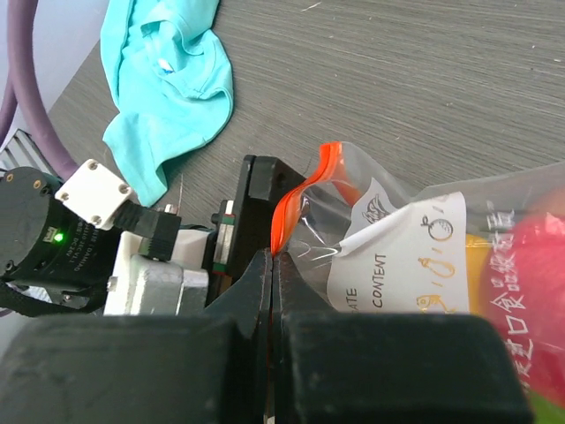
depth of pixel (22, 238)
(A) 624 millimeters
(B) 306 millimeters
(C) 150 millimeters
(C) 150 millimeters
Is pixel (354, 344) nearer the camera than pixel (118, 105), or is it the reverse?
(A) pixel (354, 344)
(B) pixel (118, 105)
(A) pixel (354, 344)
What's the distance between pixel (354, 344) and pixel (243, 54)?
(A) 826 millimeters
(B) 453 millimeters
(B) 453 millimeters
Estimate the camera's range to pixel (243, 54).
(A) 262 millimeters
(B) 704 millimeters
(C) 430 millimeters
(C) 430 millimeters
What's the distance to pixel (158, 257) from the camera position?
(A) 117 millimeters
(B) 246 millimeters
(A) 117 millimeters
which is deeper pixel (193, 102) or pixel (367, 135)
(A) pixel (193, 102)
(B) pixel (367, 135)
(A) pixel (193, 102)
For the log: distance between pixel (193, 102) and pixel (118, 105)?
(A) 159 millimeters
(B) 251 millimeters
(A) 159 millimeters
